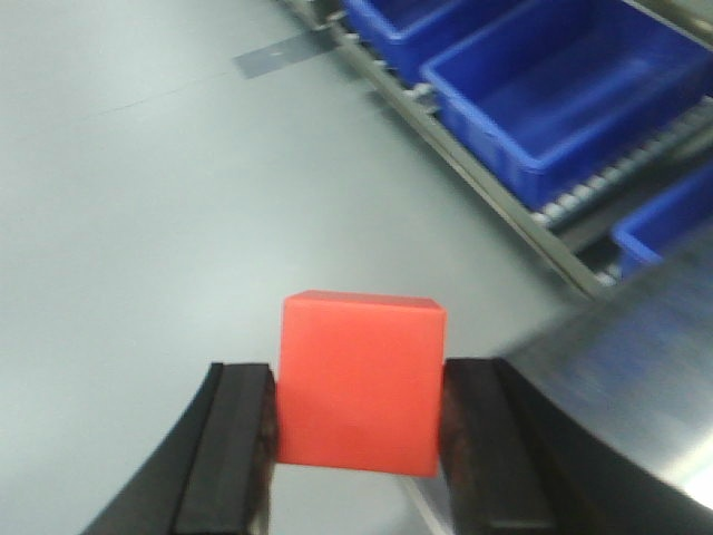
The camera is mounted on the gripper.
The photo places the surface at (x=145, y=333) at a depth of 1.12 metres.
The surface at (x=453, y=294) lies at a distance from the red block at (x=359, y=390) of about 1.11 metres.
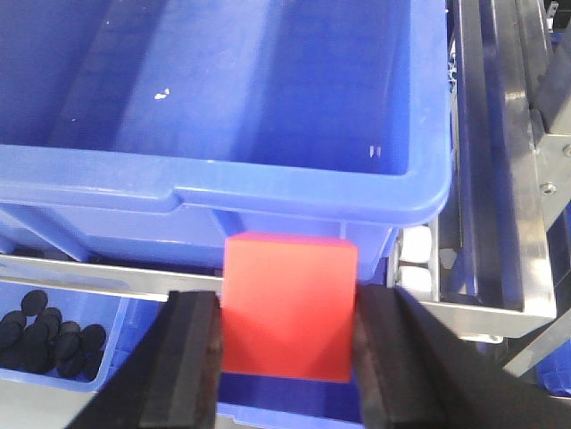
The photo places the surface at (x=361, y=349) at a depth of 0.10 metres.
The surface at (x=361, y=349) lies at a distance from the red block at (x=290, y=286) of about 0.02 metres.
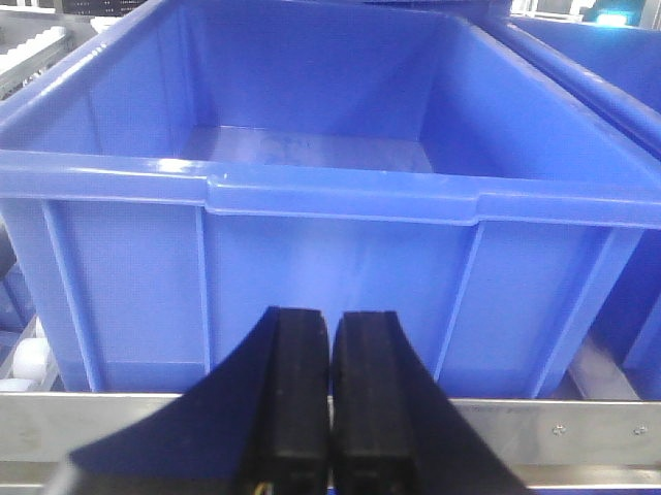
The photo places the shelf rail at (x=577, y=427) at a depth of 0.35 metres.
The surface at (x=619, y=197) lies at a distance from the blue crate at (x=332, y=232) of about 0.13 metres.
